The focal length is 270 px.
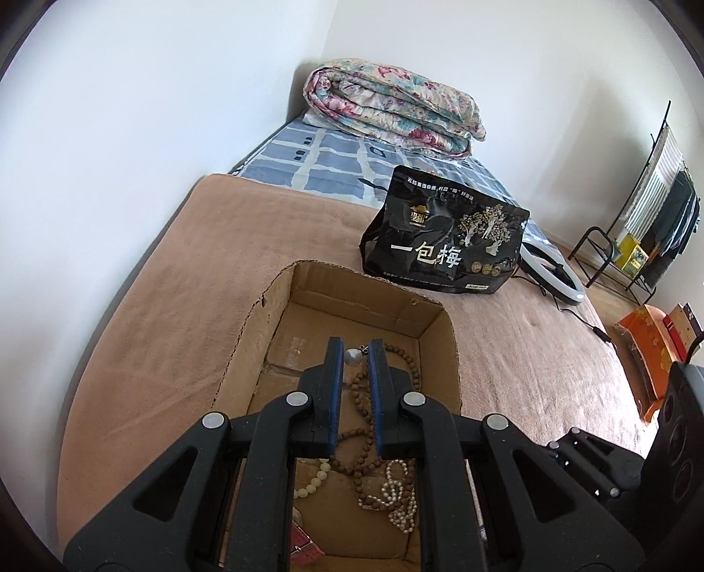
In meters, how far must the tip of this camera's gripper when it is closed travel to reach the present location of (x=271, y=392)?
0.13

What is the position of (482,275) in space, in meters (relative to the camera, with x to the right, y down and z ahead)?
(0.193, -0.004, 0.374)

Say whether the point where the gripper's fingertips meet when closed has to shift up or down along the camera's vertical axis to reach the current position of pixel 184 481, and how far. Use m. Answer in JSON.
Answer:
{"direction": "down", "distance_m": 0.019}

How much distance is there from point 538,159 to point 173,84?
1940mm

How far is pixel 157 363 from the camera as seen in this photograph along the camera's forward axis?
19.4cm

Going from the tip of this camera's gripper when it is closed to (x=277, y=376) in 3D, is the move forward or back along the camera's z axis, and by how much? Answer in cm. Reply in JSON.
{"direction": "forward", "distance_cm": 9.5}

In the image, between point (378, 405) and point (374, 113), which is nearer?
point (378, 405)

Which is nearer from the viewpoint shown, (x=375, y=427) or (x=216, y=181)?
(x=375, y=427)

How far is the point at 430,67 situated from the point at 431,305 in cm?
144.7

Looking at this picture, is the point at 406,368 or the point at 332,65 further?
the point at 332,65

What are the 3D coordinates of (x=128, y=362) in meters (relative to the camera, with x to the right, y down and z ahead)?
(-0.212, 0.080, 0.181)

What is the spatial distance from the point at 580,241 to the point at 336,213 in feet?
6.83

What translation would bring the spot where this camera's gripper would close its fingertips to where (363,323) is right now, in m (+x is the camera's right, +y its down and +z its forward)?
(0.011, 0.015, 0.164)

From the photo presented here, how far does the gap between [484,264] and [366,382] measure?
0.820 ft

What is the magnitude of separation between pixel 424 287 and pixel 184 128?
0.42 metres

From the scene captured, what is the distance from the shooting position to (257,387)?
21.2 cm

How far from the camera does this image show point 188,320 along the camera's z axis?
0.780ft

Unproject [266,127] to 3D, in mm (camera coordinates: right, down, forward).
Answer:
(-258, -445, 689)

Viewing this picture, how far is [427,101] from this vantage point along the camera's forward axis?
821 millimetres

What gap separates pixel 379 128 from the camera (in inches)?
36.43

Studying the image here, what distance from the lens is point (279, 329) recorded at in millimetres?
257

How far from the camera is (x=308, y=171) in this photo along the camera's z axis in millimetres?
587

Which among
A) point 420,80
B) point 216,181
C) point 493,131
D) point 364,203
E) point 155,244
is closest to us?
point 155,244

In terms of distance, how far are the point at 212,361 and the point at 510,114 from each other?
1.80m

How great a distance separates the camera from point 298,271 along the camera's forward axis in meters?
0.26

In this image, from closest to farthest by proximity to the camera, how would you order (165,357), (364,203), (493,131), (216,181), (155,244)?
(165,357) → (155,244) → (216,181) → (364,203) → (493,131)

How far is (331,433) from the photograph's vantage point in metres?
0.07
